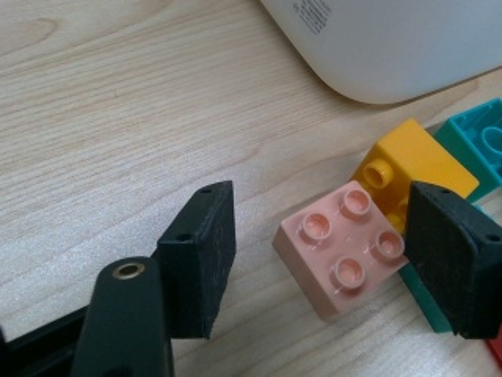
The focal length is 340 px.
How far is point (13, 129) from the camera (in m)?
0.121
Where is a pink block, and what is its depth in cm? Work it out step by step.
Location: (339, 245)
Opposite edges: (295, 278), (384, 220)
Size in pixels = √((384 − 295)² + (278 − 220)²) = 106 px
Actual size ≈ 3.5 cm
Depth = focal length × actual size ÷ size in pixels = 340 × 3.5 ÷ 106 = 11.2 cm
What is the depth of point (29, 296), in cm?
9.9
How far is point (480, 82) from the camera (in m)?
0.181
